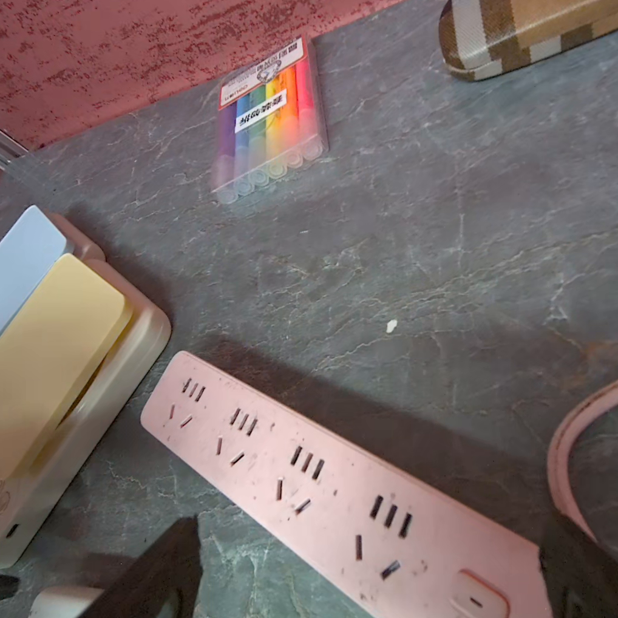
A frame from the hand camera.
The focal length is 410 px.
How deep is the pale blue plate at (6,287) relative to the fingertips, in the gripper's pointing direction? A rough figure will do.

~0.26 m

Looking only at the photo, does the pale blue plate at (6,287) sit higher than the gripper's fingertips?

yes

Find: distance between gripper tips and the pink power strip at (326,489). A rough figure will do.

~0.07 m

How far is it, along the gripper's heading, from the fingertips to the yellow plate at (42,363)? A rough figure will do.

~0.17 m

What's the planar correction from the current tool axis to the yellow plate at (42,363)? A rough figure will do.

left by 0.22 m; down by 0.07 m

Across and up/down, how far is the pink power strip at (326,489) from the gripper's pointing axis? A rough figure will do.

left by 0.02 m; down by 0.05 m

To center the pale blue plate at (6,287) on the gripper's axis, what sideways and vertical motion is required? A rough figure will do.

left by 0.32 m; down by 0.05 m

